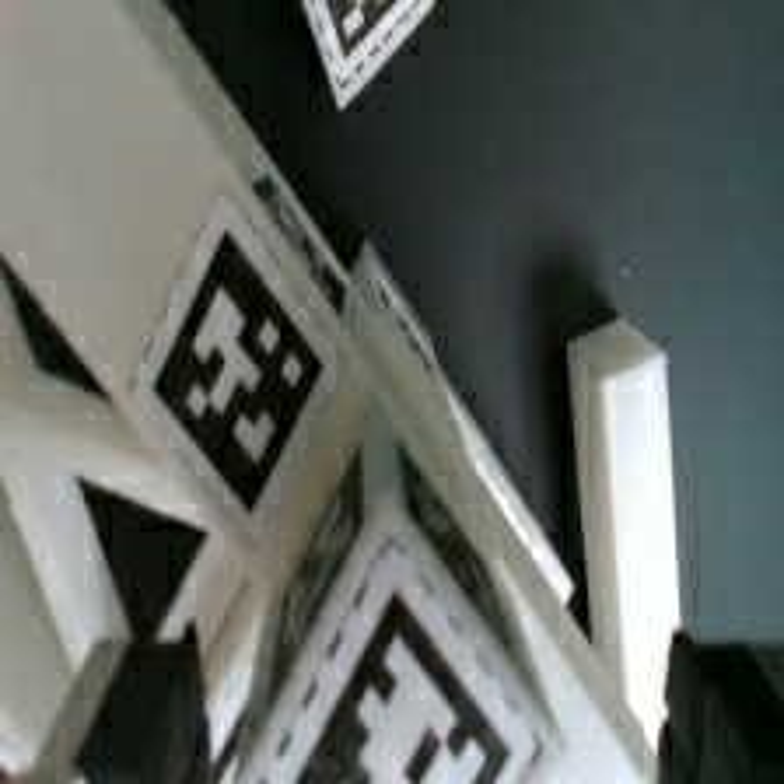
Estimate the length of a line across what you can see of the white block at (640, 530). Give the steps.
Real size: about 2.9 cm
Opposite edges: (587, 535), (674, 528)
Apparent size = sqrt((674 - 587)^2 + (535 - 528)^2) = 87 px
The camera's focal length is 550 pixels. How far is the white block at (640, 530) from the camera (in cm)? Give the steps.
Distance = focal length * real size / apparent size = 550 * 2.9 / 87 = 18.3 cm
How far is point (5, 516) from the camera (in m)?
0.108
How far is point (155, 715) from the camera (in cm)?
6.7
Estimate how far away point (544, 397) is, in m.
0.206
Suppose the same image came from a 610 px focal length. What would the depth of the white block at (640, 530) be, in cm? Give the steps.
Distance = focal length * real size / apparent size = 610 * 2.9 / 87 = 20.3 cm
